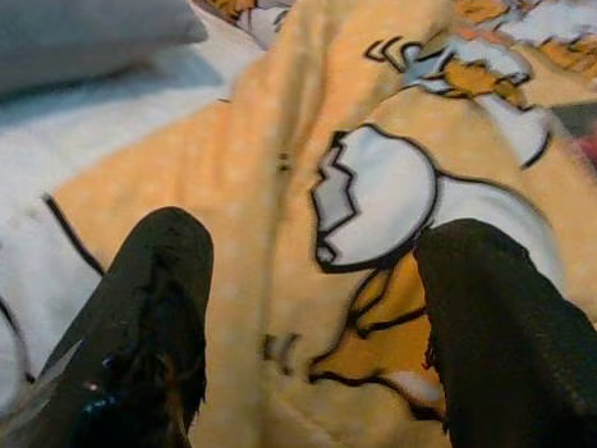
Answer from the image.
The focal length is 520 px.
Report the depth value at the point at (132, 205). about 14.4 inches
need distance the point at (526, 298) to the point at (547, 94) about 20.3 inches
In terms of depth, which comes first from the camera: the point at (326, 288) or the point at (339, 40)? the point at (326, 288)
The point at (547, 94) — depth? about 20.5 inches
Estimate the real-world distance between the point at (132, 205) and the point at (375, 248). about 6.7 inches
